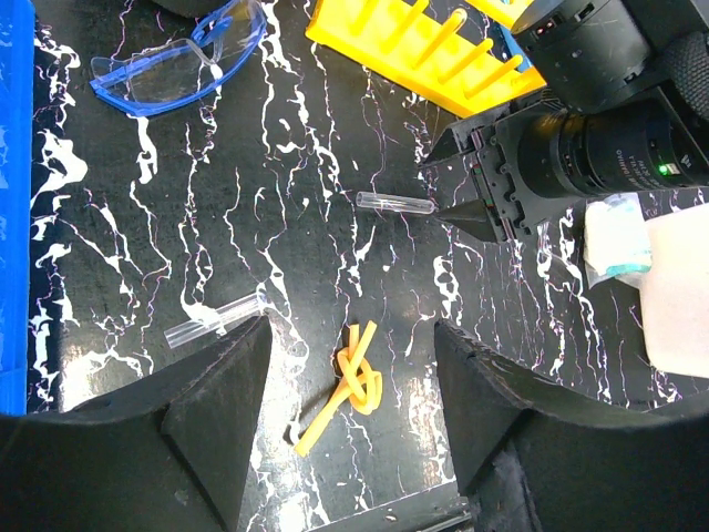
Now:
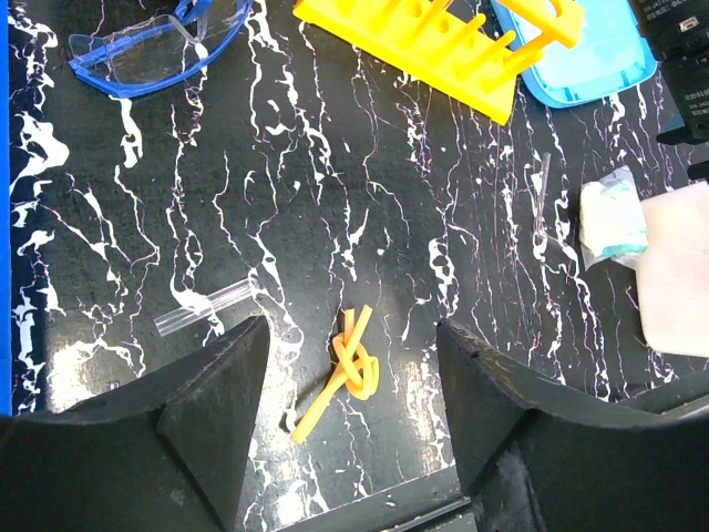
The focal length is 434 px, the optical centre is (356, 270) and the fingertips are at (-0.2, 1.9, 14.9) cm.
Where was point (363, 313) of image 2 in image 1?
[368, 328]
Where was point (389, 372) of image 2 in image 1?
[392, 387]
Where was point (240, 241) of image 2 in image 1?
[250, 256]
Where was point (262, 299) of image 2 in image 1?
[269, 313]
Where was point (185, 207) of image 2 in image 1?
[197, 223]
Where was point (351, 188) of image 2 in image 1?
[359, 206]
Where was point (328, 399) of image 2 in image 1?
[331, 412]
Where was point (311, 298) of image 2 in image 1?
[317, 313]
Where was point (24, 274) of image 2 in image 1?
[42, 285]
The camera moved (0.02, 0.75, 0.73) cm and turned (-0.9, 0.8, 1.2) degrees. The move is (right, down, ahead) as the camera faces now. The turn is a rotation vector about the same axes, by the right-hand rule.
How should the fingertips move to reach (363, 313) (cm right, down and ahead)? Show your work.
In image 1: (368, 328)
Lens distortion: small
With the camera's turn undone = (368, 328) rotated by (0.9, -0.8, -1.2) degrees = (363, 321)
Disparity in y = 321 - 313 = 8 px, too small to triangulate
Depth ≈ 33.8 cm
Right of the camera = (x - centre x) · depth / focal length = (363 - 356) · 33.8 / 434 = 0.5 cm
Down from the camera = (y - centre y) · depth / focal length = (313 - 270) · 33.8 / 434 = 3.3 cm
Offset = (right, down, depth) - fingertips = (0.5, 3.3, 33.8) - (-0.2, 1.9, 14.9) = (0.7, 1.4, 18.9) cm
Would the fingertips close on that exact spot? no
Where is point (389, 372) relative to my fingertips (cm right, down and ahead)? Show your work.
In image 1: (392, 387)
Lens distortion: small
With the camera's turn undone = (392, 387) rotated by (0.9, -0.8, -1.2) degrees = (388, 379)
Disparity in y = 379 - 372 = 7 px, too small to triangulate
Depth ≈ 36.6 cm
Right of the camera = (x - centre x) · depth / focal length = (389 - 356) · 36.6 / 434 = 2.8 cm
Down from the camera = (y - centre y) · depth / focal length = (372 - 270) · 36.6 / 434 = 8.6 cm
Offset = (right, down, depth) - fingertips = (2.8, 8.6, 36.6) - (-0.2, 1.9, 14.9) = (3.0, 6.7, 21.7) cm
Would the fingertips close on that exact spot? no
